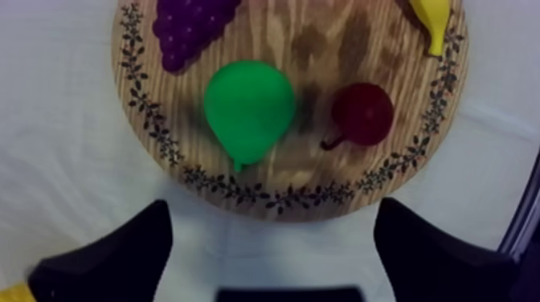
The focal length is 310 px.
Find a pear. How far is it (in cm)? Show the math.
Position in the image: (250, 102)
Endpoints: (227, 65), (273, 144)
Size in the image = √((273 − 227)² + (144 − 65)²) = 91 px
Physical size ≈ 6.8 cm
Depth = focal length × physical size / size in the image = 310 × 6.8 / 91 = 23.2 cm
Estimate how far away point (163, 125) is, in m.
0.273
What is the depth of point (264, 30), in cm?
25.4
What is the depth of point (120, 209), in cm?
31.2
